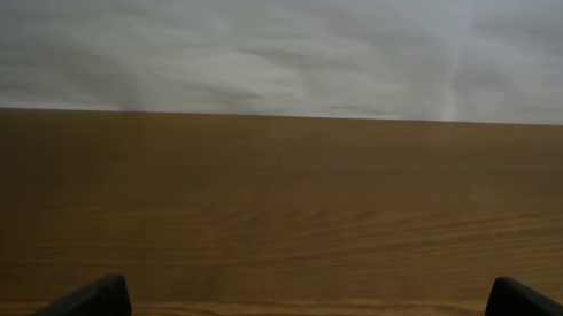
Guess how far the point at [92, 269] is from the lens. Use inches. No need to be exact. About 14 inches.
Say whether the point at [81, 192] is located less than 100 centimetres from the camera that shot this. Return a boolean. true
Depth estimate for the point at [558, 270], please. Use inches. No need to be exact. 13 inches or so.
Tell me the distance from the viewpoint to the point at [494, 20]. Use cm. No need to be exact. Depth: 57 centimetres.
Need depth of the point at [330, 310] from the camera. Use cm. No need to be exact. Roughly 30 centimetres from the viewpoint.
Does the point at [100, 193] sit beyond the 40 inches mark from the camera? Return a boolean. false
